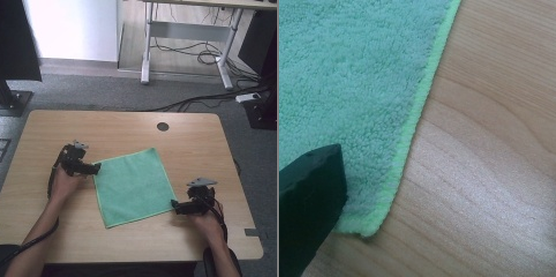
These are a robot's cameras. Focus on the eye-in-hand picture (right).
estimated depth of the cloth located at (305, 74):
5 in
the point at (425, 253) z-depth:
4 in
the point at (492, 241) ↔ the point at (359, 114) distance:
3 in
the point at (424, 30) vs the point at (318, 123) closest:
The point at (318, 123)
